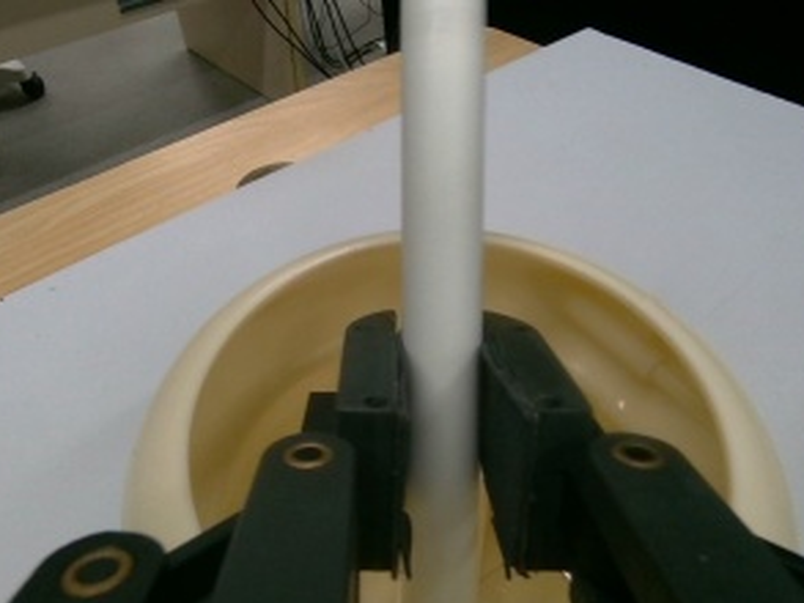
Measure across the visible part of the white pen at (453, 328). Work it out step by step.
Actual span ≈ 1.2 cm
Edge pixels: (402, 328), (481, 328)
Span in pixels = 481 − 402 = 79 px
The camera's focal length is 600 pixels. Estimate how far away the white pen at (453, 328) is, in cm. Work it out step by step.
Depth = focal length × actual span / span in pixels = 600 × 1.2 / 79 = 9.1 cm
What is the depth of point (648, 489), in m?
0.064
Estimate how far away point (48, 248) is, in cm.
30.6
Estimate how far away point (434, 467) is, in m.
0.091
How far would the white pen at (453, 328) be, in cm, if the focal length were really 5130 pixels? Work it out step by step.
Depth = focal length × actual span / span in pixels = 5130 × 1.2 / 79 = 77.9 cm
